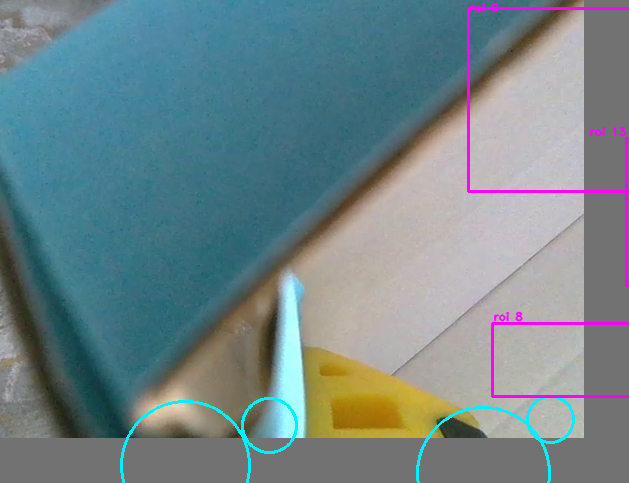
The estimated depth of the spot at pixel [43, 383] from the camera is fourteen centimetres.
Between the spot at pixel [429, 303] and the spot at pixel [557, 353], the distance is five centimetres.
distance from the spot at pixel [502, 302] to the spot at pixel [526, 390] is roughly three centimetres
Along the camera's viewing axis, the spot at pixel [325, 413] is seven centimetres out.
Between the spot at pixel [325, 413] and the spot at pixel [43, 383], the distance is twelve centimetres.
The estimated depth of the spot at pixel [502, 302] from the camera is fifteen centimetres.
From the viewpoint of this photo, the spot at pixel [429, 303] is fourteen centimetres away.
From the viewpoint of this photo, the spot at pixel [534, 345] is fifteen centimetres away.
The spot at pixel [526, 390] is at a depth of fourteen centimetres.
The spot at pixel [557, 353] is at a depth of fifteen centimetres.
